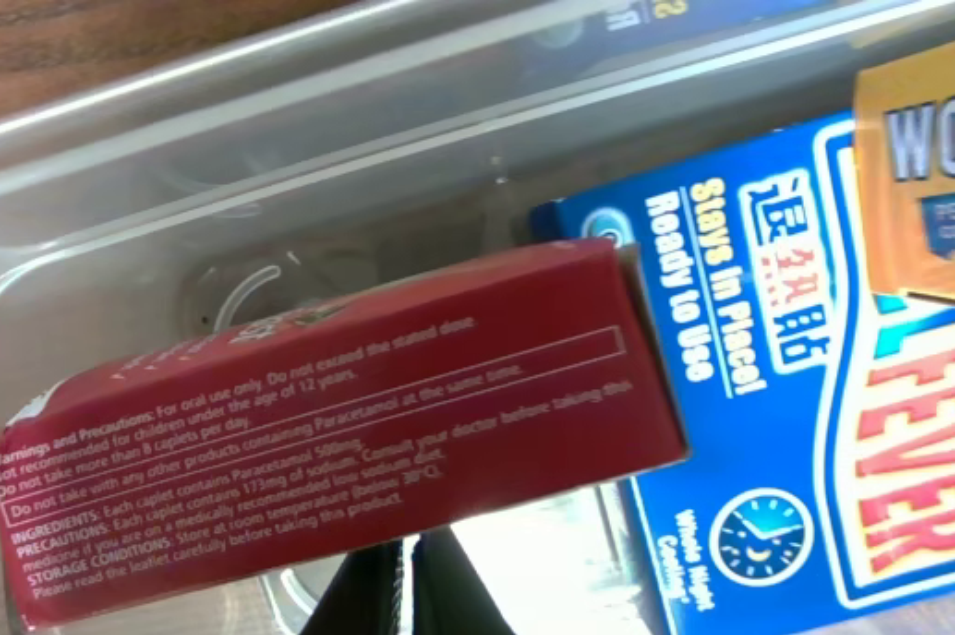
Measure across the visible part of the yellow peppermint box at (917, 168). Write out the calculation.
Physical size ≈ 3.9 cm
Edges: (917, 56), (917, 296)
Apparent size = 296 - 56 = 240 px
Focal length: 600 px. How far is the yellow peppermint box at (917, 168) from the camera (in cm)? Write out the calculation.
Depth = focal length · physical size / apparent size = 600 · 3.9 / 240 = 9.8 cm
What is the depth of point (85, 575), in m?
0.077
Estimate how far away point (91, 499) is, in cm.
7.5
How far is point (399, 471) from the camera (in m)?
0.071
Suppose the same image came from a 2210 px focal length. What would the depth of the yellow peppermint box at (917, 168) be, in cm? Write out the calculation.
Depth = focal length · physical size / apparent size = 2210 · 3.9 / 240 = 35.9 cm
